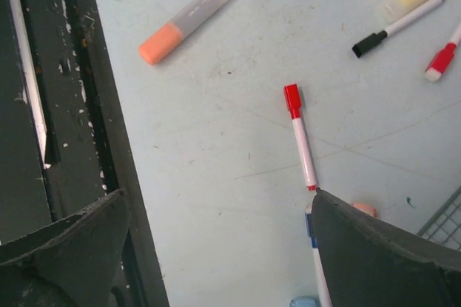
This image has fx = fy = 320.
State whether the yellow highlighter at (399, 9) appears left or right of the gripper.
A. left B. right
B
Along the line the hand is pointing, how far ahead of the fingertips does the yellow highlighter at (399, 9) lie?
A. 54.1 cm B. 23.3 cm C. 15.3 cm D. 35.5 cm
B
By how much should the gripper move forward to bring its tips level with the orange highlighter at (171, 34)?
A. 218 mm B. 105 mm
A
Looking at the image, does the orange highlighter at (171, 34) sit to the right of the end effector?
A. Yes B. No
B
